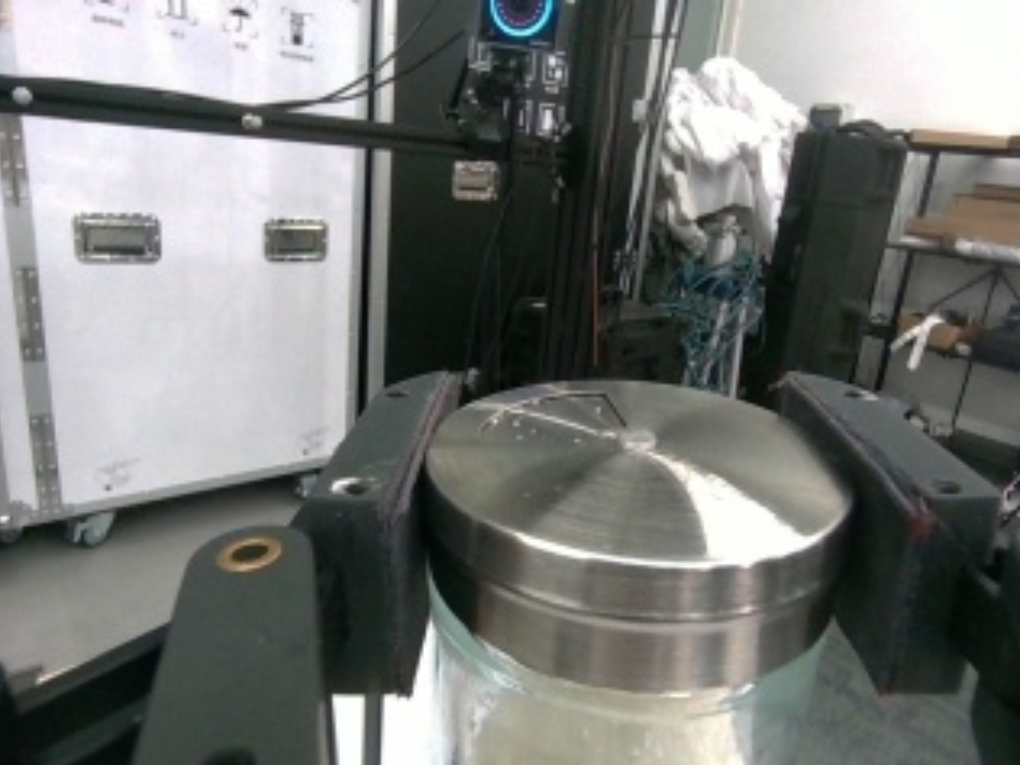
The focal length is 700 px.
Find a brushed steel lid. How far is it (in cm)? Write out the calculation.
Location: (640, 508)
Opposite edges: (424, 512), (838, 558)
Size in pixels = √((838 − 424)² + (558 − 512)²) = 417 px
Physical size ≈ 4.4 cm
Depth = focal length × physical size ÷ size in pixels = 700 × 4.4 ÷ 417 = 7.4 cm
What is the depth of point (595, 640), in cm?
6.8
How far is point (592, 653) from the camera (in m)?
0.068
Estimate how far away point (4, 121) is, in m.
1.327
